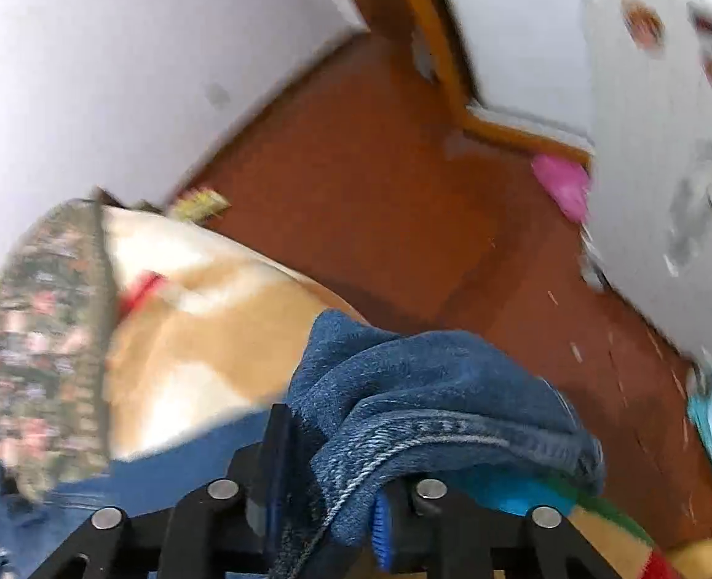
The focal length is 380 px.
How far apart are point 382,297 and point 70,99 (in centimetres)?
135.0

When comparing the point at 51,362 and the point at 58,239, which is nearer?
the point at 51,362

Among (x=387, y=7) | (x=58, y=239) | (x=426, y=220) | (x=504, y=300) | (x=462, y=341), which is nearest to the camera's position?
(x=462, y=341)

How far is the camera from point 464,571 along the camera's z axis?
0.163 ft

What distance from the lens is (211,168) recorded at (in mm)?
1535

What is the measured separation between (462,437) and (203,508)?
6.6cm

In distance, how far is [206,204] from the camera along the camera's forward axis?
130.6cm

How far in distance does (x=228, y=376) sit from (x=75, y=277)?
44.5 centimetres

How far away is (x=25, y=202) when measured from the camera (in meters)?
1.021

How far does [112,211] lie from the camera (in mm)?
599

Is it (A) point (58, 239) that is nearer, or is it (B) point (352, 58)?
(A) point (58, 239)

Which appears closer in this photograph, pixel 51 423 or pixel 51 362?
pixel 51 423

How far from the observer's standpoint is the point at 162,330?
0.280 metres

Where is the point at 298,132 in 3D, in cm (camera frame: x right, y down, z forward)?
(-21.4, -62.3, 139.9)

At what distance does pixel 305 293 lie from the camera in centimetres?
29.1

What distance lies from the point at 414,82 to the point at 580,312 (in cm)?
106.1

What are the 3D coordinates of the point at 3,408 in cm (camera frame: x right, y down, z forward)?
(-48.0, 15.2, 33.0)

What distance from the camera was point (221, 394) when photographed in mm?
222

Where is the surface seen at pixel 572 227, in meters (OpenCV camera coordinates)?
(0.494, -0.148, 0.759)

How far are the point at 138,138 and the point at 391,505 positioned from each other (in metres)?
1.643

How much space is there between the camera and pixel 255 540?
60mm

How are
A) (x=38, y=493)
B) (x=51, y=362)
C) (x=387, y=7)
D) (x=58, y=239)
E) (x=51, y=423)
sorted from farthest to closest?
(x=387, y=7) > (x=58, y=239) > (x=51, y=362) > (x=51, y=423) > (x=38, y=493)

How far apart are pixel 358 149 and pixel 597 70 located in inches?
35.89
